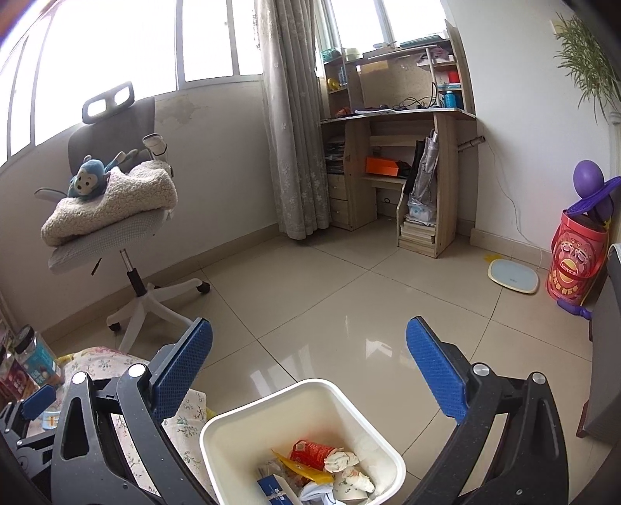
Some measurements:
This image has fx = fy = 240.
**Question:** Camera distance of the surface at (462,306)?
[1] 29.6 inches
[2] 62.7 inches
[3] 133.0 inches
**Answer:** [1] 29.6 inches

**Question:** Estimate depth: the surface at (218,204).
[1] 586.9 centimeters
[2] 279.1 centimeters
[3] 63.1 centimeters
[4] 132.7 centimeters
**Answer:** [4] 132.7 centimeters

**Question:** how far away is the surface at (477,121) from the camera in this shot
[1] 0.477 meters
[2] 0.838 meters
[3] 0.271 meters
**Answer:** [2] 0.838 meters

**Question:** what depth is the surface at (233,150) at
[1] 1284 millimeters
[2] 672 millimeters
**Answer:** [1] 1284 millimeters

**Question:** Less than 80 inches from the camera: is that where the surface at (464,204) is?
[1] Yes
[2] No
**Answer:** [1] Yes

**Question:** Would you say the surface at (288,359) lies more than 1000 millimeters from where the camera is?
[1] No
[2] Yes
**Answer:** [1] No

